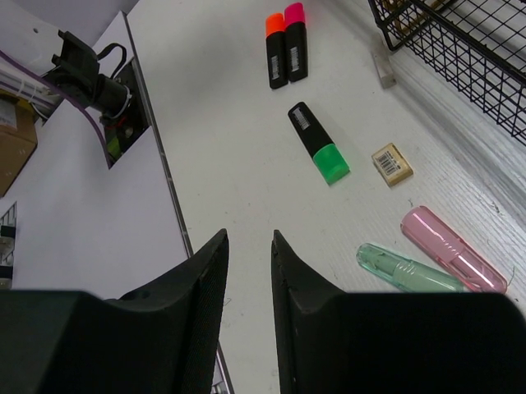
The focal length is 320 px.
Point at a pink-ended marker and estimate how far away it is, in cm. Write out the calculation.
Position in the image: (421, 226)
Opposite edges: (443, 267), (465, 242)
Apparent size = √((465 − 443)² + (267 − 242)²) = 33 px
Real size ≈ 2.5 cm
Depth = focal length × real size ÷ apparent size = 320 × 2.5 ÷ 33 = 24.2 cm
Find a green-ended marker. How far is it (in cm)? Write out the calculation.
Position in the image: (322, 149)
Opposite edges: (306, 149), (328, 135)
Apparent size = √((328 − 306)² + (149 − 135)²) = 26 px
Real size ≈ 2.6 cm
Depth = focal length × real size ÷ apparent size = 320 × 2.6 ÷ 26 = 32.0 cm
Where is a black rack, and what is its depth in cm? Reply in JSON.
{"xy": [472, 40], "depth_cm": 17.4}
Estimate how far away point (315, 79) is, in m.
0.374
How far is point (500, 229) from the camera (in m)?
0.239
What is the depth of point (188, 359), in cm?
7.2
